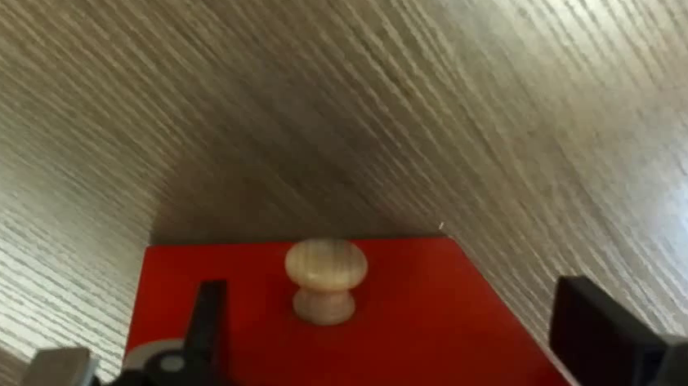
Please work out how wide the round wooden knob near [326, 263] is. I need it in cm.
My estimate is 2.0 cm.
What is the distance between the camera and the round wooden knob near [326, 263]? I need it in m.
0.186 m or so.
